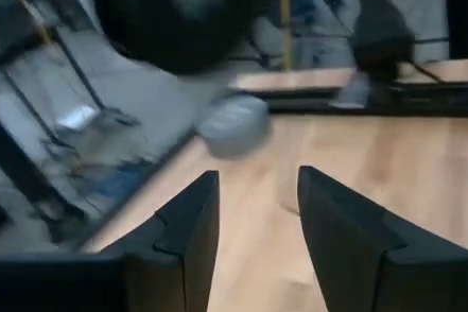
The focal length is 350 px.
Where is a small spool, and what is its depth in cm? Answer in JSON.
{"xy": [234, 130], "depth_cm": 64.2}
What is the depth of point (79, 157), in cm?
277.1
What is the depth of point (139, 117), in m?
3.031
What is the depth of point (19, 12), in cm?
241.4
